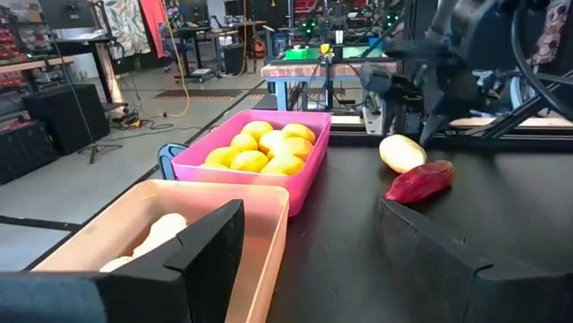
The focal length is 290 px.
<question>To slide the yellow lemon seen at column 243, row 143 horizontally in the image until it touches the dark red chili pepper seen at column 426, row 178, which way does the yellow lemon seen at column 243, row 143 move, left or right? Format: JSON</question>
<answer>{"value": "right"}</answer>
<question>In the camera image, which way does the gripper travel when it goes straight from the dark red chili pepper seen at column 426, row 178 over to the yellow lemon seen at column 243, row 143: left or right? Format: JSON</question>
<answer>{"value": "left"}</answer>
